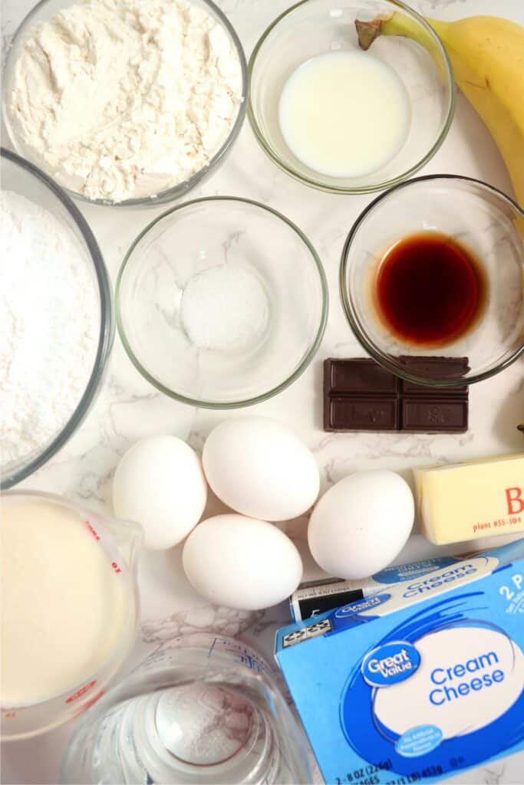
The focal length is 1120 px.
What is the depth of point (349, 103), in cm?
53.5
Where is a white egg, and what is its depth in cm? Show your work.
Pixel: (240, 562)
Edge pixels: (184, 548), (300, 578)
Size in the image = sqrt((300 - 184)^2 + (578 - 548)^2) = 120 px
Actual size: about 5.5 cm
Depth = focal length * actual size / size in the image = 1120 * 5.5 / 120 = 51.3 cm
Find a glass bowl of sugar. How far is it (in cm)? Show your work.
Pixel: (222, 303)
Edge pixels: (127, 352), (316, 253)
Size in the image = sqrt((316 - 127)^2 + (352 - 253)^2) = 213 px
Actual size: about 10.3 cm
Depth = focal length * actual size / size in the image = 1120 * 10.3 / 213 = 54.2 cm
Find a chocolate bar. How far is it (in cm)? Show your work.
Pixel: (393, 397)
Edge pixels: (324, 395), (466, 399)
Size in the image = sqrt((466 - 324)^2 + (399 - 395)^2) = 142 px
Actual size: about 6.9 cm
Depth = focal length * actual size / size in the image = 1120 * 6.9 / 142 = 54.4 cm
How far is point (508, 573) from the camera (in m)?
0.495
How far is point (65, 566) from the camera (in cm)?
45.9
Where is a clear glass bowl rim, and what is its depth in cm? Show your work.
Pixel: (228, 402)
Edge pixels: (127, 354), (321, 264)
Size in the image = sqrt((321 - 127)^2 + (354 - 264)^2) = 214 px
Actual size: about 9.9 cm
Depth = focal length * actual size / size in the image = 1120 * 9.9 / 214 = 51.8 cm
